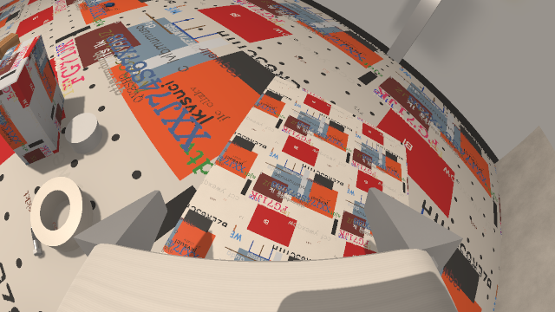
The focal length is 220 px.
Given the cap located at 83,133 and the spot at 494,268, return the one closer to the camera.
cap located at 83,133

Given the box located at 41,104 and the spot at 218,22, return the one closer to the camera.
box located at 41,104

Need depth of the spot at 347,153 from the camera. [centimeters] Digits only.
23.9

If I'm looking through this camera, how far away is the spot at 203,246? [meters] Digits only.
0.144

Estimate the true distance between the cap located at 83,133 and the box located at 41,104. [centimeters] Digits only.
5.3

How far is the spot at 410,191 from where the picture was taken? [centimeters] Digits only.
23.7

